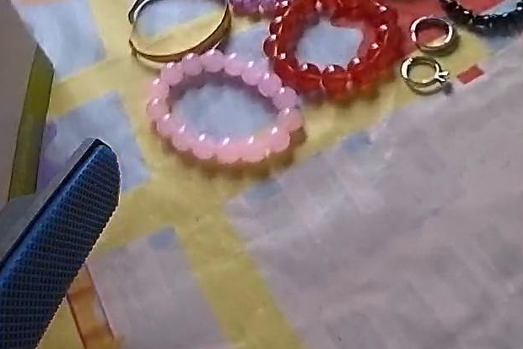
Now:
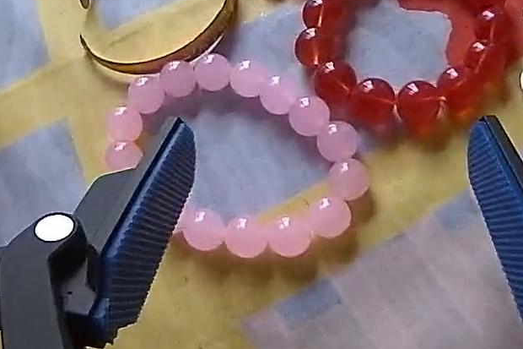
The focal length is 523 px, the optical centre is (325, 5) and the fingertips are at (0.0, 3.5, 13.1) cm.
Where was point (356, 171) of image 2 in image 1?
[294, 115]
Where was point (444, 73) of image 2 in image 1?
[351, 61]
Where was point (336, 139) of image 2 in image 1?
[283, 97]
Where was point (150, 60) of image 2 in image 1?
[175, 53]
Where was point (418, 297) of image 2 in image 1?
[328, 189]
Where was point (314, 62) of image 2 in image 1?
[274, 55]
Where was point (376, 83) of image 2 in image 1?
[309, 66]
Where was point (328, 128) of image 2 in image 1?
[280, 91]
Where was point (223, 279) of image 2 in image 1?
[212, 177]
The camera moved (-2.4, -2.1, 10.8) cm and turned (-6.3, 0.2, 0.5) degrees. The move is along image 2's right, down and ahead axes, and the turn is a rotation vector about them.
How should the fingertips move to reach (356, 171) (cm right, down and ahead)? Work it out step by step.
Match in image 1: (294, 115)
Lens distortion: small
Without the rotation = (294, 115) rotated by (6.3, -0.2, -0.5) degrees = (293, 56)
Parallax in y = 56 − 171 = -115 px
Pixels from centre = 56 − 5 = 51 px
Depth = (focal length × move down − pixels from centre × move ahead) / parallax = (523 × (-2.1) − 51 × 10.8) / (-115) = (-1098.3 − 550.8) / (-115) = -1649.1 / (-115) = 14.3 cm
Right of the camera ≈ 0.9 cm
Down from the camera ≈ 4.7 cm
From the fingertips = (right, down, depth) − fingertips = (0.9, 4.7, 14.3) − (0.0, 3.5, 13.1) = (0.9, 1.2, 1.2) cm
Between the fingers? maybe
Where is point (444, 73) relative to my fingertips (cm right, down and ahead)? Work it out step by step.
Match in image 1: (351, 61)
Lens distortion: small
Without the rotation = (351, 61) rotated by (6.3, -0.2, -0.5) degrees = (349, 3)
Parallax in x = 349 − 444 = -95 px
Pixels from centre = 349 − 325 = 24 px
Depth = (focal length × move right − pixels from centre × move ahead) / parallax = (523 × (-2.4) − 24 × 10.8) / (-95) = (-1255.2 − 259.2) / (-95) = -1514.4 / (-95) = 15.9 cm
Right of the camera = (x − centre x) × depth / focal length = (444 − 325) × 15.9 / 523 = 3.6 cm
Down from the camera = (y − centre y) × depth / focal length = (73 − 5) × 15.9 / 523 = 2.1 cm
From the fingertips = (right, down, depth) − fingertips = (3.6, 2.1, 15.9) − (0.0, 3.5, 13.1) = (3.6, -1.4, 2.8) cm
Between the fingers? no
